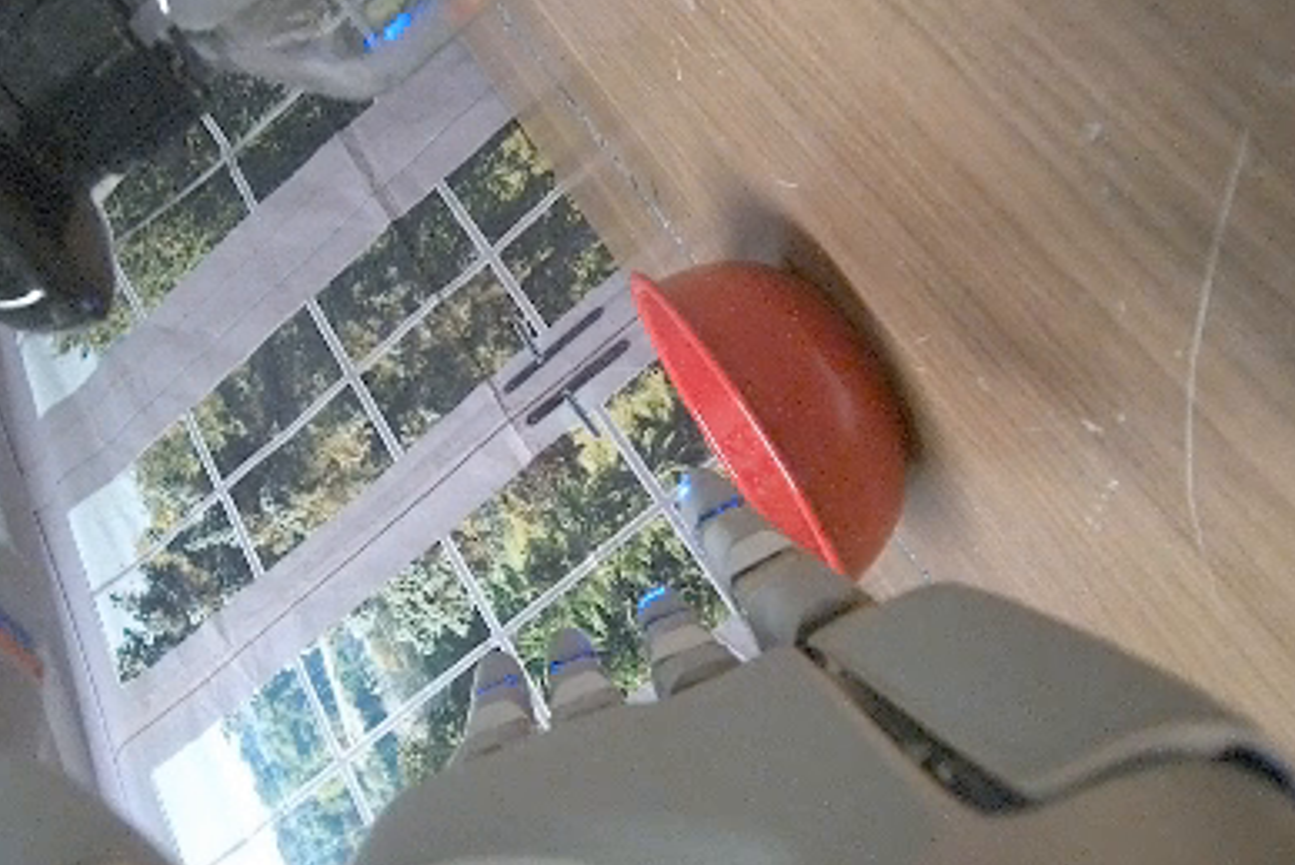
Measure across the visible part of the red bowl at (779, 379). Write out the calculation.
True span ≈ 11.8 cm
Edges: (708, 265), (884, 545)
Apparent span = √((884 − 708)² + (545 − 265)²) = 331 px
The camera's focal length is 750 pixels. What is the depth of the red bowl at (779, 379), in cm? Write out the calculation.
Distance from the camera = focal length × true span ÷ apparent span = 750 × 11.8 ÷ 331 = 26.7 cm
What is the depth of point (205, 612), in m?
0.83
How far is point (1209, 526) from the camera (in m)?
0.16
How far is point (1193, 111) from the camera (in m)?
0.11
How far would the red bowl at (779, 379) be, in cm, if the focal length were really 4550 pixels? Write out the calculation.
Distance from the camera = focal length × true span ÷ apparent span = 4550 × 11.8 ÷ 331 = 162.2 cm
